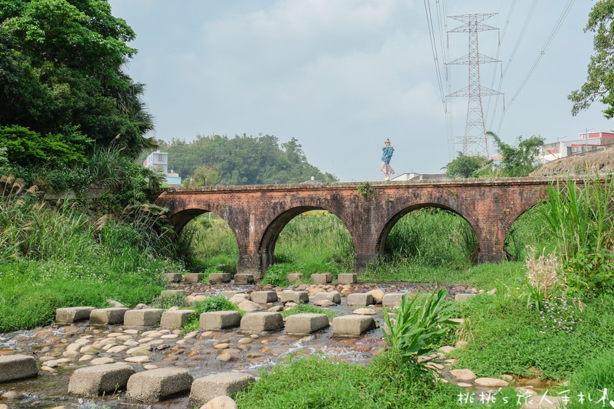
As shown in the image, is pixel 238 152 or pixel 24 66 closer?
pixel 24 66

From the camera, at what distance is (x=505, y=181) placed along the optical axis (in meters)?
14.9

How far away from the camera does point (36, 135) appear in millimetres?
14755

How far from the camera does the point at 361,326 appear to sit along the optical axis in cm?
715

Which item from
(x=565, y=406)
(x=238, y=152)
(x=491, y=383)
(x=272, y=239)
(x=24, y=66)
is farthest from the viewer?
(x=238, y=152)

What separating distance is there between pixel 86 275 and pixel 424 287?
8.28m

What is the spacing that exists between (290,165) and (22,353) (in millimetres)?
64869

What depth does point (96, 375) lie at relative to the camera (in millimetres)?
4866

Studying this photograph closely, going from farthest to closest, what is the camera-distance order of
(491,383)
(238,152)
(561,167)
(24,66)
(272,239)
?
(238,152), (561,167), (272,239), (24,66), (491,383)

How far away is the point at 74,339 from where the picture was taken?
24.8 ft

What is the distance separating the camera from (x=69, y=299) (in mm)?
9354

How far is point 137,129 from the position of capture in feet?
66.1

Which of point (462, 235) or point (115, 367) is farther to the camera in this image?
point (462, 235)

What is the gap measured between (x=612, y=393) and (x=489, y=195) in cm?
1195

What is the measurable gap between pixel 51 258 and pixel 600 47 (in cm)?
1761

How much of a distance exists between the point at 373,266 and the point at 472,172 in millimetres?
25871

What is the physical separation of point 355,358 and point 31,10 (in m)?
16.3

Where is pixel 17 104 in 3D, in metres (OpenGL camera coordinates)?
(-8.84, 3.05, -15.59)

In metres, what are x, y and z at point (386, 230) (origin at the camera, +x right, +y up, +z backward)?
(2.55, -0.84, -16.40)

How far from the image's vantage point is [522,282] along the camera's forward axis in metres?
6.36

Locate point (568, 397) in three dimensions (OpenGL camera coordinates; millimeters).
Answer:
(1985, -1462, -3882)

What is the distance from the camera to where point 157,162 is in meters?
66.2

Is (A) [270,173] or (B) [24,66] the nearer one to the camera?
(B) [24,66]
